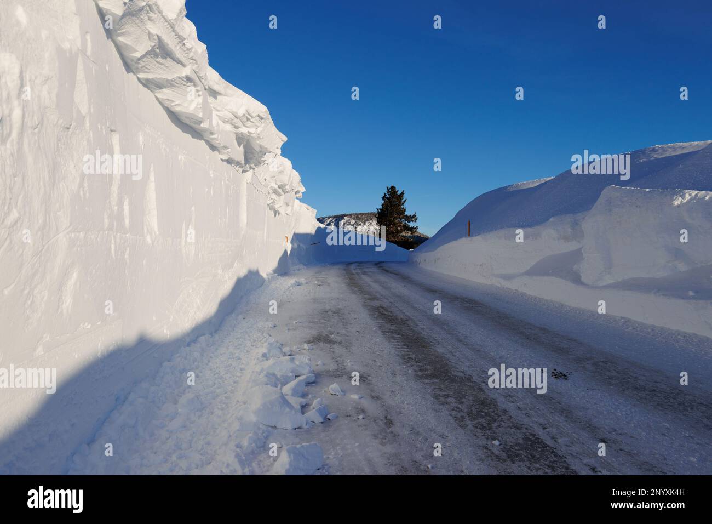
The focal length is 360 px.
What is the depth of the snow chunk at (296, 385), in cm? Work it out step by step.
Opposite edges: (284, 394), (314, 375)
True span ≈ 39.8 cm
Apparent span = √((314 − 284)² + (394 − 375)²) = 36 px
Depth = focal length × true span ÷ apparent span = 360 × 39.8 ÷ 36 = 398.0 cm
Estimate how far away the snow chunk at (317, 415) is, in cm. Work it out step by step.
Opposite edges: (306, 420), (328, 411)
True span ≈ 22.5 cm
Apparent span = √((328 − 306)² + (420 − 411)²) = 24 px
Depth = focal length × true span ÷ apparent span = 360 × 22.5 ÷ 24 = 337.5 cm
